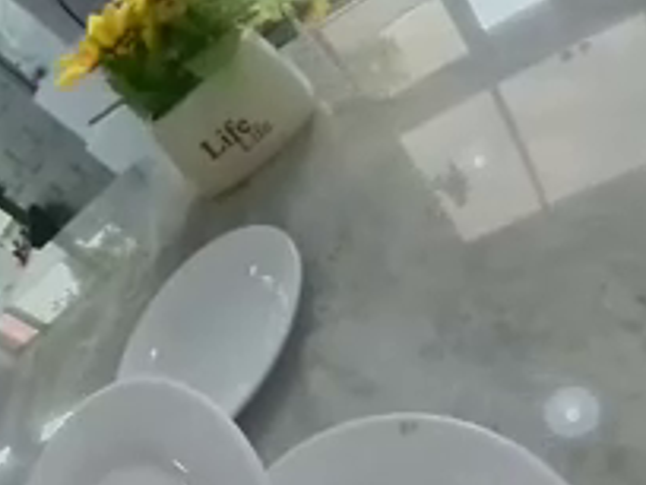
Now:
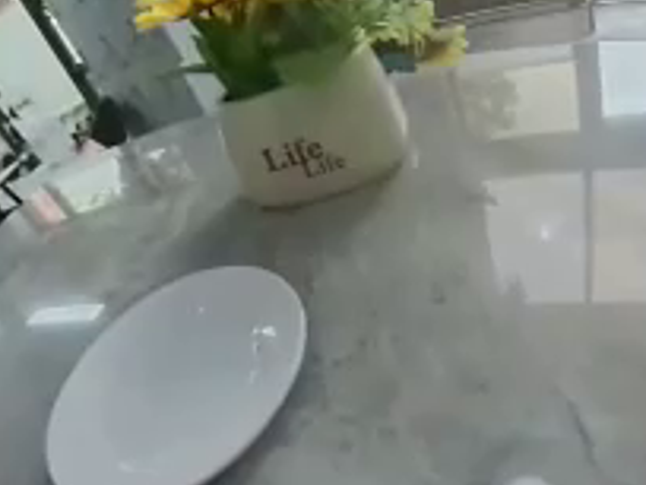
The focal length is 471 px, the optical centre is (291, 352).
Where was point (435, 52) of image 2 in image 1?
[306, 12]
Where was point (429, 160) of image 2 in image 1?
[339, 109]
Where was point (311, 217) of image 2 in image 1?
[261, 183]
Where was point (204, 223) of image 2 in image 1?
[174, 231]
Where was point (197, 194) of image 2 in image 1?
[158, 216]
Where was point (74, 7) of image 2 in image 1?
out of view
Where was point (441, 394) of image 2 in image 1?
[418, 234]
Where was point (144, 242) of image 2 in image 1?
[130, 272]
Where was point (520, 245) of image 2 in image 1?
[432, 116]
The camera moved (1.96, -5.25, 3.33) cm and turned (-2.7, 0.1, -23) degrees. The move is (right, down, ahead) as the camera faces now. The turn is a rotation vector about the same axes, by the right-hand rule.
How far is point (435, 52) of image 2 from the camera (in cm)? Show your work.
Same point in image 1: (306, 12)
Lens distortion: too large to triangulate
Depth by eye: about 25.5 cm
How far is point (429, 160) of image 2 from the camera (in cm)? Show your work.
Same point in image 1: (339, 109)
Lens distortion: too large to triangulate
Depth by eye: about 28.8 cm
